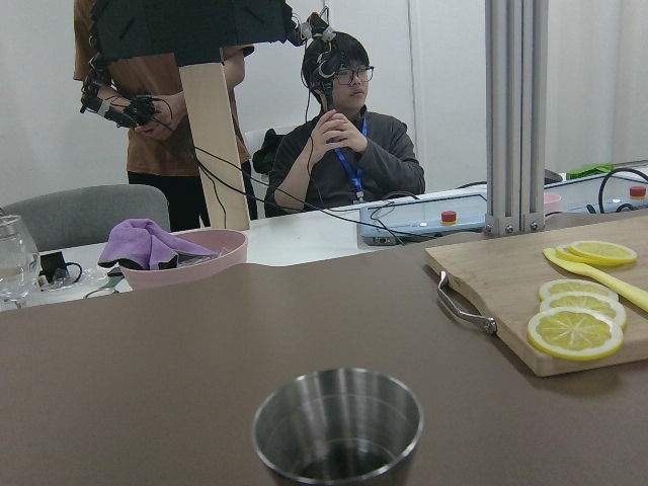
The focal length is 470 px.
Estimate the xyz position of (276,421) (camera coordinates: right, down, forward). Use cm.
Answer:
(-1.4, 5.3, 14.3)

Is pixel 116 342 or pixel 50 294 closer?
pixel 116 342

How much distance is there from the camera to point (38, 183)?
7.448 ft

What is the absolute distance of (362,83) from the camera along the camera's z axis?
1.349 meters

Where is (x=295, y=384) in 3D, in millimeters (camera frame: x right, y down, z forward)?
(-9, 44, 149)

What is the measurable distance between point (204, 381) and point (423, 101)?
2.344m

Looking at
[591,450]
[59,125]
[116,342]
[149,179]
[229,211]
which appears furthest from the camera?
[59,125]

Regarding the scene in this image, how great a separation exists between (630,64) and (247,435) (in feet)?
8.398

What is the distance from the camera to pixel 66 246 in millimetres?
1263

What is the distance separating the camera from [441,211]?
101.3 centimetres

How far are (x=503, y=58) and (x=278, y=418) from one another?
0.508 metres

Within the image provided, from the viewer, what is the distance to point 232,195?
1.145 m

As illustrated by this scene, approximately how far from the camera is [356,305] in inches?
18.10

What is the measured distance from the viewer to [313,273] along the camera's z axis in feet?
1.808

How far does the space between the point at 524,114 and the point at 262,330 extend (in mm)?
386

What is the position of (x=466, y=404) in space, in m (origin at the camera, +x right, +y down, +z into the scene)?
(0.091, 0.103, 0.304)

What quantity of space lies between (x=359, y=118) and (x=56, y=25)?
5.185ft

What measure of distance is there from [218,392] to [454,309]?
0.684 ft

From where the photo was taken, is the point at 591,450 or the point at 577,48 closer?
the point at 591,450

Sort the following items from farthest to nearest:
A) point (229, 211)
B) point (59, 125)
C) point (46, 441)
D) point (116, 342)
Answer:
point (59, 125), point (229, 211), point (116, 342), point (46, 441)

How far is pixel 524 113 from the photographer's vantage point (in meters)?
0.545

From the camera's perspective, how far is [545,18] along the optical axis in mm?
519
